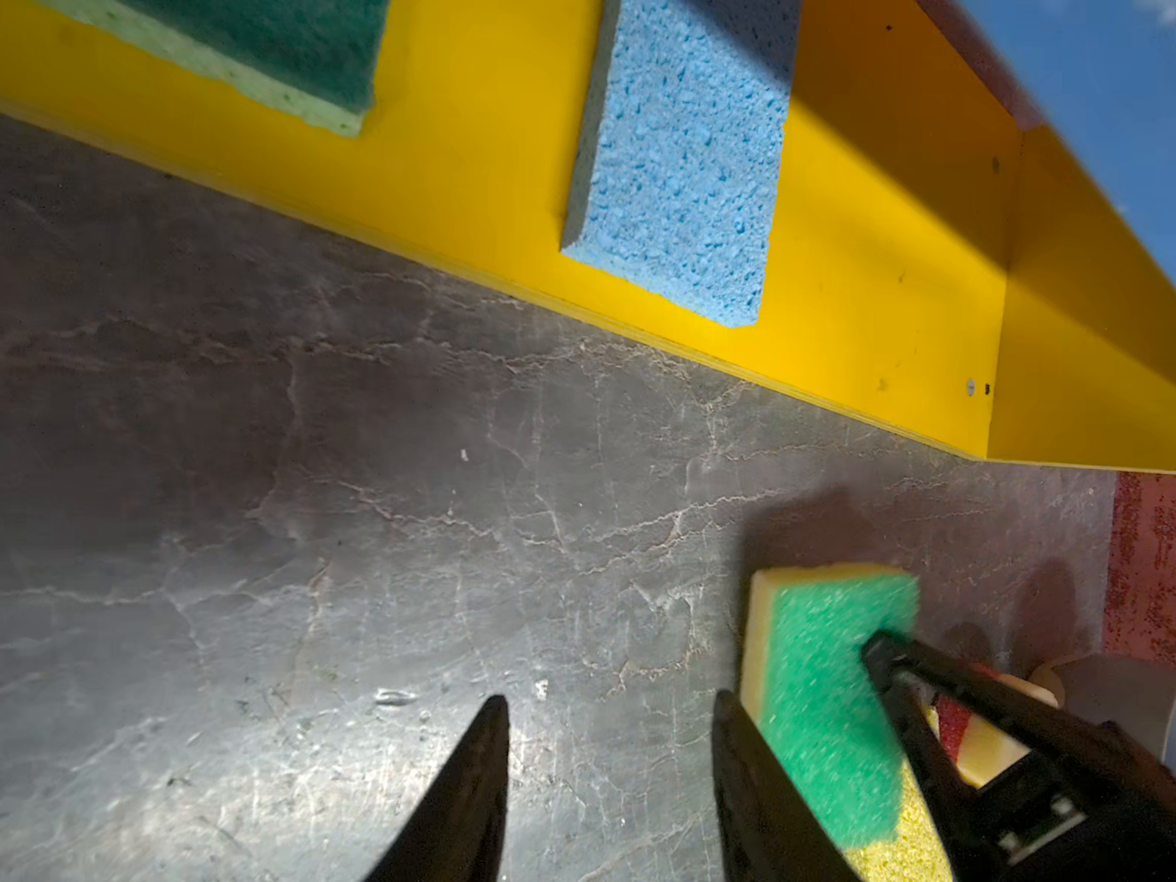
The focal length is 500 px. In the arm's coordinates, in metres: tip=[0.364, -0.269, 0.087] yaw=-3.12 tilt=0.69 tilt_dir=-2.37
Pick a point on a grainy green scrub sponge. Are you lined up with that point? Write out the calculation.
Grainy green scrub sponge: pixel (818, 611)
Spot straight below the gripper: (481, 603)
Gap right in the image: about 0.122 m
Gap up in the image: about -0.015 m
Image right, in the arm's axes = (cos(yaw), sin(yaw)) = (cos(-3.12), sin(-3.12)) = (-1.000, -0.022)
Image up, in the arm's axes = (-sin(yaw), cos(yaw)) = (0.022, -1.000)
Move = gap right * image right + gap up * image up = 0.122 * (-1.000, -0.022) + (-0.015) * (0.022, -1.000) = (-0.122, 0.012) m
Target = tip + move = (0.364, -0.269) + (-0.122, 0.012) = (0.242, -0.257) m
Distance to move = sqrt((-0.122)^2 + 0.012^2) = 0.123 m
Lined up (within 0.02 m)? 0.123 >= 0.02, so no
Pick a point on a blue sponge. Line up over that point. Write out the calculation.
Blue sponge: pixel (691, 78)
Spot straight below the gripper: (481, 603)
Gap right in the image: about 0.062 m
Gap up in the image: about 0.160 m
Image right, in the arm's axes = (cos(yaw), sin(yaw)) = (cos(-3.12), sin(-3.12)) = (-1.000, -0.022)
Image up, in the arm's axes = (-sin(yaw), cos(yaw)) = (0.022, -1.000)
Move = gap right * image right + gap up * image up = 0.062 * (-1.000, -0.022) + 0.160 * (0.022, -1.000) = (-0.058, -0.161) m
Target = tip + move = (0.364, -0.269) + (-0.058, -0.161) = (0.306, -0.430) m
Distance to move = sqrt((-0.058)^2 + (-0.161)^2) = 0.171 m
Lined up to begin with (within 0.02 m)? 0.171 >= 0.02, so no
